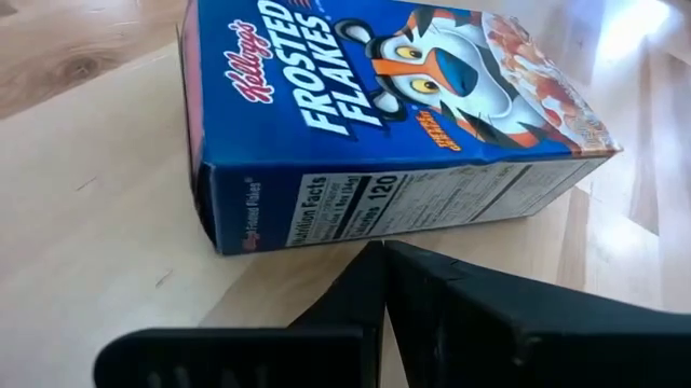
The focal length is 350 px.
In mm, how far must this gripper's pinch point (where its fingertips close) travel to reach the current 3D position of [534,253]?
50

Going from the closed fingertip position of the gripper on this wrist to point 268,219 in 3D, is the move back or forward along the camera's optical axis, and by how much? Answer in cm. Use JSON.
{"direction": "back", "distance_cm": 2.9}

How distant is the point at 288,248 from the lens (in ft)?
0.309

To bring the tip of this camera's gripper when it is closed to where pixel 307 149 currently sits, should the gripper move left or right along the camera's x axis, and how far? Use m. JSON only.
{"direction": "left", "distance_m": 0.019}

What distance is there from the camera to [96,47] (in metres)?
0.115

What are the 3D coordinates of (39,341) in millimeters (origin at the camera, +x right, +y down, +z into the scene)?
(-65, 30, 73)

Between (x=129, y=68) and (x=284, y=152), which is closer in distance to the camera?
(x=284, y=152)

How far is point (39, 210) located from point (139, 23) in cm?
7.7

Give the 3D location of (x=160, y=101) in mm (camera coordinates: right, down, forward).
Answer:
(-60, -30, 110)

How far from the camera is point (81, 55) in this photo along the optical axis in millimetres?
112

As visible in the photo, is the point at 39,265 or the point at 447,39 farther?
the point at 447,39

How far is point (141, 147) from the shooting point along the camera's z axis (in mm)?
100

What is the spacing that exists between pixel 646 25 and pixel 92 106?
1.037 ft

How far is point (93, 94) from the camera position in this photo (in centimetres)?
10.6

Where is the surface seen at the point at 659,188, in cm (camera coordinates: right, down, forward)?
(13.0, -0.4, 14.4)

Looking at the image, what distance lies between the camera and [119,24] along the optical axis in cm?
12.3

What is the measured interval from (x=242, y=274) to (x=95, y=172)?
0.049 m

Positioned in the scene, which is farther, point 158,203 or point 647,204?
point 647,204

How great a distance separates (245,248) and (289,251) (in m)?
0.012

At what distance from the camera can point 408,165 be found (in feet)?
0.256

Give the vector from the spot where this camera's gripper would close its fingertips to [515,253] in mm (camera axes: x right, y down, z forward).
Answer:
(43, -1, 1)

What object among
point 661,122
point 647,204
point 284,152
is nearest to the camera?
point 284,152

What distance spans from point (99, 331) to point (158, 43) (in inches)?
3.80

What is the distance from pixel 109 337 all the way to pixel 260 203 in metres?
0.045

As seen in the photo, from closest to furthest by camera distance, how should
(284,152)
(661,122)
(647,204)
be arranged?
1. (284,152)
2. (647,204)
3. (661,122)

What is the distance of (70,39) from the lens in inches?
4.50

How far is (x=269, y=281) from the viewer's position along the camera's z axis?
88mm
